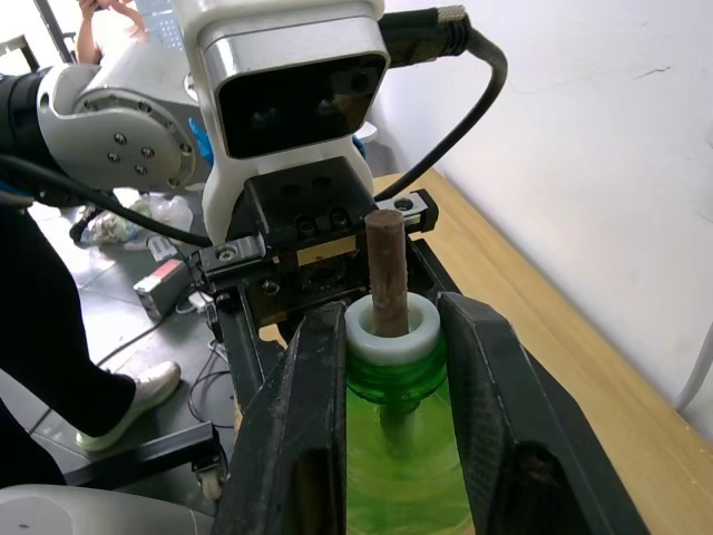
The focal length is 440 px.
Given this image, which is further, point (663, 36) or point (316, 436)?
point (663, 36)

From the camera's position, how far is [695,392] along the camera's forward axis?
319 millimetres

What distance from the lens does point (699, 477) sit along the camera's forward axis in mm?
272

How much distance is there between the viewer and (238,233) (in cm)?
14.7

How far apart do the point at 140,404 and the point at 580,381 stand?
3.306 ft

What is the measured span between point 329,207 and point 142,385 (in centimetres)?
109.0

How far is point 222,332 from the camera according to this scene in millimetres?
128

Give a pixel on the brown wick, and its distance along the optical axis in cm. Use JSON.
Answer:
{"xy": [387, 269], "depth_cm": 8.9}

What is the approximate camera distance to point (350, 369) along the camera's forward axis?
0.306ft

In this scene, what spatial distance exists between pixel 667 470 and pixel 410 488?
0.882ft

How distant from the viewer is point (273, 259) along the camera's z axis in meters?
0.131

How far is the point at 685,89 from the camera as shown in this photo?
26.6 centimetres

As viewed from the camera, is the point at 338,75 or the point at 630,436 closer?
the point at 338,75

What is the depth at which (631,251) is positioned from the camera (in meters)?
0.346

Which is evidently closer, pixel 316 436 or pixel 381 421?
pixel 316 436

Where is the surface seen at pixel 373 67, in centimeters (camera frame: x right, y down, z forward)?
(0.4, -5.0, 10.8)

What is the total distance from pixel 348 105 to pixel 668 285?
31.2cm

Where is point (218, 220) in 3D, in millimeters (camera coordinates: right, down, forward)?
(-48, -17, 154)
